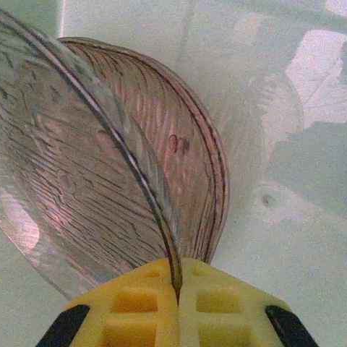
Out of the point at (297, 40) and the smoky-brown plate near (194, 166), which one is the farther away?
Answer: smoky-brown plate near (194, 166)
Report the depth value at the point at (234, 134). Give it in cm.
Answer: 13.0
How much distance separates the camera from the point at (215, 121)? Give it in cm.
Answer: 13.3
